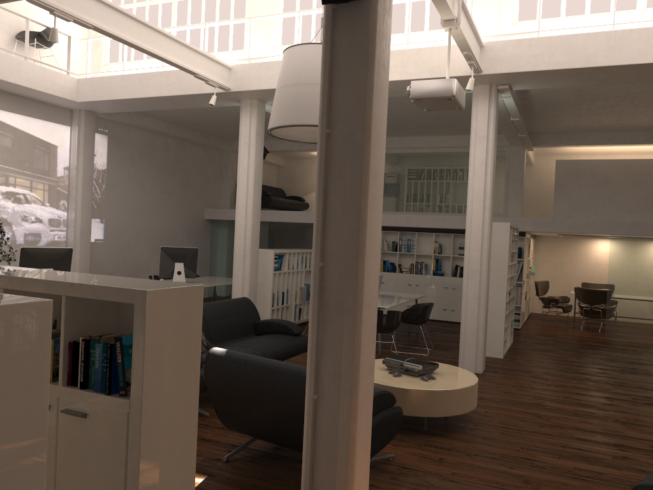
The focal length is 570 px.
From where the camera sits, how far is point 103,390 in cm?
335

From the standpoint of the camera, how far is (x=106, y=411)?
10.8 ft

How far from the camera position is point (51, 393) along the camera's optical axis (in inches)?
137

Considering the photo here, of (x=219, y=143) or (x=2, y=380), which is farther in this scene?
(x=219, y=143)

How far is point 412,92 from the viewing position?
6.92m

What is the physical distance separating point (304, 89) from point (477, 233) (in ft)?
14.0

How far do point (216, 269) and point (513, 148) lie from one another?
10.1 m

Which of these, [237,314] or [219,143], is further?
[219,143]

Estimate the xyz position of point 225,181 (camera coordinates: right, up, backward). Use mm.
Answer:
(-3473, 2180, -19431)

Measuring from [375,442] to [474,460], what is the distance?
4.20ft

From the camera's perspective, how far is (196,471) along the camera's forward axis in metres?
5.32

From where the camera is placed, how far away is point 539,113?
13.1 m

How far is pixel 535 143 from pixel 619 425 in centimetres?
979

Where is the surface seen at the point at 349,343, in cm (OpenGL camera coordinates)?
(16, -69, -398)

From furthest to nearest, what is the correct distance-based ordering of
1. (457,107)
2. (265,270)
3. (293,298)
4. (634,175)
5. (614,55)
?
(634,175) → (293,298) → (265,270) → (614,55) → (457,107)

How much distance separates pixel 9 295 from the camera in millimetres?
2671

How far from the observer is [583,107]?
1232cm

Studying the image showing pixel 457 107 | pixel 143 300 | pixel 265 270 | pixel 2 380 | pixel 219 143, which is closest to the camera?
pixel 2 380

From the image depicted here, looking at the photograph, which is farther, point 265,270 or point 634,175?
point 634,175

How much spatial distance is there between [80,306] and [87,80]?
1050 centimetres

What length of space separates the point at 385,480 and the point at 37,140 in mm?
11278

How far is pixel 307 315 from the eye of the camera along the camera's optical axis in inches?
566

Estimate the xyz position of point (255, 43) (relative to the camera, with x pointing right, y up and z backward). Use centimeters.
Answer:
(-151, 426, -1197)
